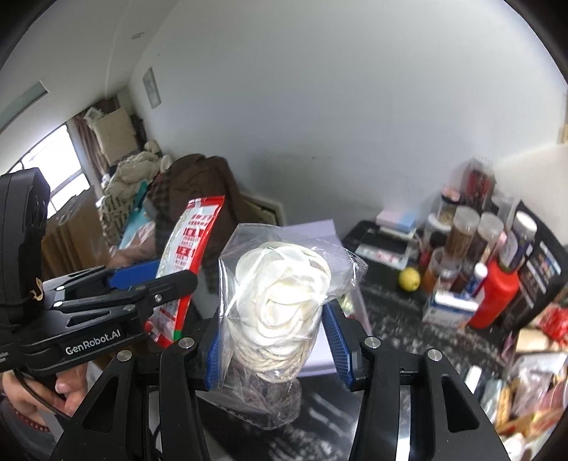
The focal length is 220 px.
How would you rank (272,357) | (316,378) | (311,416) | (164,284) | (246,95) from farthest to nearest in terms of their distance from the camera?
(246,95) > (316,378) > (311,416) > (164,284) > (272,357)

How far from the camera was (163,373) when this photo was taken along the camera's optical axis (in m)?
0.053

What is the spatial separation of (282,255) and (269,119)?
0.825 meters

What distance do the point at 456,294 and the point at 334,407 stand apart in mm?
340

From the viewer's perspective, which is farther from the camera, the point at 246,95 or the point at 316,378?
the point at 246,95

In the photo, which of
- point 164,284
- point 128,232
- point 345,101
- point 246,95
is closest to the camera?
point 164,284

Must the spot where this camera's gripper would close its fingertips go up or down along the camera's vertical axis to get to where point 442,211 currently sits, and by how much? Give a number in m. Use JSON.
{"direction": "up", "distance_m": 0.116}

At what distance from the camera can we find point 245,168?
1.080 metres

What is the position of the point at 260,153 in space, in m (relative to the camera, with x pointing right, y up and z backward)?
(-0.092, 0.402, -0.932)

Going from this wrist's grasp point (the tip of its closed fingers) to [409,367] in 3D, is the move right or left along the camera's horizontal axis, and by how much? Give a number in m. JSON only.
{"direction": "right", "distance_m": 0.046}

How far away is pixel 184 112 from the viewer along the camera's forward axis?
1177 millimetres

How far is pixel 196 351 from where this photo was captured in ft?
0.232

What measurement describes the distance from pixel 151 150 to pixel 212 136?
136.7cm

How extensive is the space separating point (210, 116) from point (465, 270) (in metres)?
1.275

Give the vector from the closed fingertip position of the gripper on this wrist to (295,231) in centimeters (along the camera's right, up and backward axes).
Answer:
(4.8, 7.3, -58.4)

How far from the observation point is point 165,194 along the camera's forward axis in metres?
0.787

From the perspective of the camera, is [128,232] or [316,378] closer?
[316,378]

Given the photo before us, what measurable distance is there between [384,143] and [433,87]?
0.744 ft

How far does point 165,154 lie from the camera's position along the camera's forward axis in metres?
1.924

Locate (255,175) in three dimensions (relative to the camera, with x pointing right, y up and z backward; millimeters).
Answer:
(-125, 332, -1055)

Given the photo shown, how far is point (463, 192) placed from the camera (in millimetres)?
409

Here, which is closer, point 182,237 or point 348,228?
point 182,237

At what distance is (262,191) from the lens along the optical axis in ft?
3.596

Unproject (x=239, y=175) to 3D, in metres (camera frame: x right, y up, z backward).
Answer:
(-0.229, 0.372, -1.163)

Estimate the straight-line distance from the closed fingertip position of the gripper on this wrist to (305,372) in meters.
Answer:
0.330

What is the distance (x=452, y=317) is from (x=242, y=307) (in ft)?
1.572

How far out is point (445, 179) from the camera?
438 millimetres
